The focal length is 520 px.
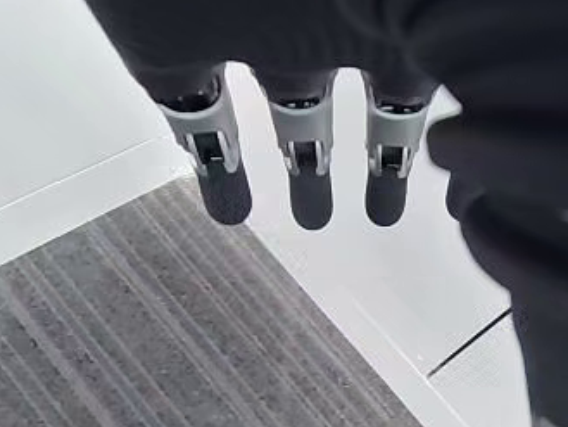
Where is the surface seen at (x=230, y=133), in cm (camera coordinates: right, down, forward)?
(-1.3, -2.1, 15.1)

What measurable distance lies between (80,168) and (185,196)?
0.523 ft

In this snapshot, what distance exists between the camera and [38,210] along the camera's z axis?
2.099ft

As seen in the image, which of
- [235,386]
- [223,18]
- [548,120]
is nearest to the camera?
[548,120]

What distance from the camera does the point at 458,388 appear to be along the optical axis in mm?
519

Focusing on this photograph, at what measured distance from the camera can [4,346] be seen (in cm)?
65.8

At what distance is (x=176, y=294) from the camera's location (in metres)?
0.696

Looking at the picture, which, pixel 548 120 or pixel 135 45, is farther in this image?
pixel 135 45

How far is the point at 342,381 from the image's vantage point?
0.657 meters

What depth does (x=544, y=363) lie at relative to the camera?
0.213 feet

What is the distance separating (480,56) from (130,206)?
28.13 inches

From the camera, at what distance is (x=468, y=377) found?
49.5 centimetres

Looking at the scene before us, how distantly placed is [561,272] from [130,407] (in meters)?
0.649

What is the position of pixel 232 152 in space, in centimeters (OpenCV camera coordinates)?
(-1.4, -1.7, 15.7)

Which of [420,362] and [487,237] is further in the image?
[420,362]

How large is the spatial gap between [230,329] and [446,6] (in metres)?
0.646

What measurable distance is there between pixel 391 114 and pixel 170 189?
24.66 inches

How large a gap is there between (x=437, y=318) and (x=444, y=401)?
13.2 cm

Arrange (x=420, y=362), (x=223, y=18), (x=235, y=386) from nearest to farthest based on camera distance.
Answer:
(x=223, y=18), (x=420, y=362), (x=235, y=386)

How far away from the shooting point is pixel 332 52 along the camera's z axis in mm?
90

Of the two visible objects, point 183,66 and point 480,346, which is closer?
point 183,66

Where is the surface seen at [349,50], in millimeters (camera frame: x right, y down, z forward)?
(11, -26, 88)

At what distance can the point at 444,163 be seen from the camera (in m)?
0.073
